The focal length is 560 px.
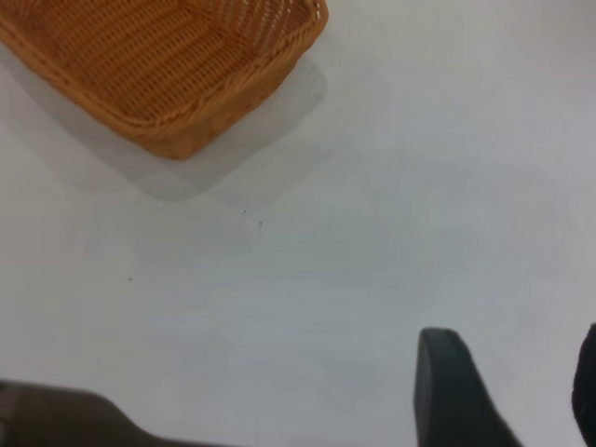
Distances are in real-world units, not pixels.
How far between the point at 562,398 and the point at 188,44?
428 mm

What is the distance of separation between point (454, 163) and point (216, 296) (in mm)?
235

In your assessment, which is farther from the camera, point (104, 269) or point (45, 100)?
point (45, 100)

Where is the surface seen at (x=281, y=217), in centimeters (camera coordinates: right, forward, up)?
(-0.9, 46.4, 0.9)

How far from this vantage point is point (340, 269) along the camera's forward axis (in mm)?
446

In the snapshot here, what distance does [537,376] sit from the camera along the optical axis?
0.42 m

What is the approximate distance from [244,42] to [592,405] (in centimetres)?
47.4

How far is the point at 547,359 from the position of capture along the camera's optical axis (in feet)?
1.39

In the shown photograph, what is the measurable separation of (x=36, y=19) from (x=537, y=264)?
1.586ft

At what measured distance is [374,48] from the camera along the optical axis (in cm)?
54.5

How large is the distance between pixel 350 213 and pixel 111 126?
197 mm

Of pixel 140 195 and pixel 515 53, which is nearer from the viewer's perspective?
pixel 140 195

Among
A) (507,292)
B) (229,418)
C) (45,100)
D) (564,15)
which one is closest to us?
(229,418)

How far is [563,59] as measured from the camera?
54.9cm

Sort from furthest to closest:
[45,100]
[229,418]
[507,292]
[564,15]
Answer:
1. [564,15]
2. [45,100]
3. [507,292]
4. [229,418]

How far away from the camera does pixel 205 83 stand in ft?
1.67

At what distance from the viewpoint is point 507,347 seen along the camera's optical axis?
0.42m

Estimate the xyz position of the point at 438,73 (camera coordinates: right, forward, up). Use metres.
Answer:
(0.136, 0.536, 0.146)

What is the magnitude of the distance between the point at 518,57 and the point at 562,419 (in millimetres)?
333

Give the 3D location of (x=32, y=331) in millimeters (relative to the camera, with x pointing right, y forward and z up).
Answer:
(-189, 415, -75)

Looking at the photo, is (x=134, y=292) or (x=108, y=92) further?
(x=108, y=92)

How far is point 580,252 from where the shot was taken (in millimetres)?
462

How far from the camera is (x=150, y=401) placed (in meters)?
0.40
